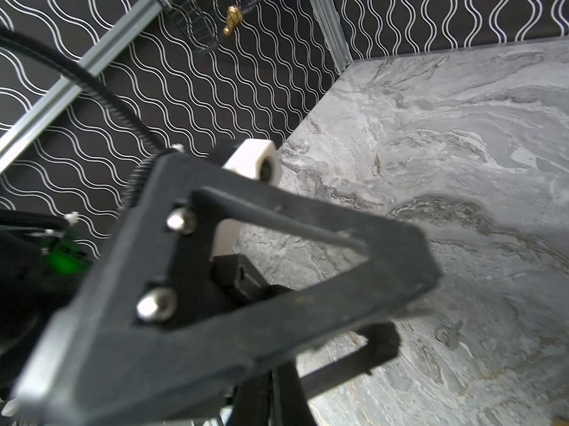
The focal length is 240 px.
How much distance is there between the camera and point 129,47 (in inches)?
17.43

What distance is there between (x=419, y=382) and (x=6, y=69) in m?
0.71

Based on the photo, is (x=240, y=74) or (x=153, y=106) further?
(x=240, y=74)

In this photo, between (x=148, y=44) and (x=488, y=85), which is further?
(x=148, y=44)

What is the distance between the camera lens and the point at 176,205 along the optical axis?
70 millimetres

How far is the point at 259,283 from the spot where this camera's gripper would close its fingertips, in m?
0.05

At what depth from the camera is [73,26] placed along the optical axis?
0.38m

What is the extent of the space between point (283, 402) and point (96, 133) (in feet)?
1.92

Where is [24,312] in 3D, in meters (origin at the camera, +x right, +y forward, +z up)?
(-0.111, 0.096, -0.040)

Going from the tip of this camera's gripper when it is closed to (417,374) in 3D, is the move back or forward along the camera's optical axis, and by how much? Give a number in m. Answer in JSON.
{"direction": "forward", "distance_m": 0.175}

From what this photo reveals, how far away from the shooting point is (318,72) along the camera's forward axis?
0.73 meters

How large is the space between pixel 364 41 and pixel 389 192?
493 mm

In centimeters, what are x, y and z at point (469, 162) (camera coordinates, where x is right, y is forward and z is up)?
(26.9, 36.3, 7.0)

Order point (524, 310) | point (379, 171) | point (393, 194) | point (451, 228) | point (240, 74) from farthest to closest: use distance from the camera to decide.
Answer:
point (240, 74) > point (379, 171) > point (393, 194) > point (451, 228) > point (524, 310)

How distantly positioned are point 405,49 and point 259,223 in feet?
2.40

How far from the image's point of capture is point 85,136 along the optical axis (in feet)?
1.47

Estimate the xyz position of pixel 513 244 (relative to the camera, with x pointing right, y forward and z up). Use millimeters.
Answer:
(259, 289, -33)

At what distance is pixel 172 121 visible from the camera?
535mm

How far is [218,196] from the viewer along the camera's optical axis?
0.07 m

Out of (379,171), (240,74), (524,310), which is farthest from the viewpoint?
(240,74)

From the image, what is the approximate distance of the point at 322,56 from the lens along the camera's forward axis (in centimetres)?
71.9

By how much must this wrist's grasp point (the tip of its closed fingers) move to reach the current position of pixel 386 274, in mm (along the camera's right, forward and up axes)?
(32, -35, 34)

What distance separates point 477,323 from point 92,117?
0.67m

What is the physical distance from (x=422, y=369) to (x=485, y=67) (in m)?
0.48

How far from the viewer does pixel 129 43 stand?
0.44 m

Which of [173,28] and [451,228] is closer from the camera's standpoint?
[451,228]

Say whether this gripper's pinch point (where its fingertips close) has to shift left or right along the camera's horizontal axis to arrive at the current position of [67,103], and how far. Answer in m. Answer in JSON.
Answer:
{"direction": "left", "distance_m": 0.383}
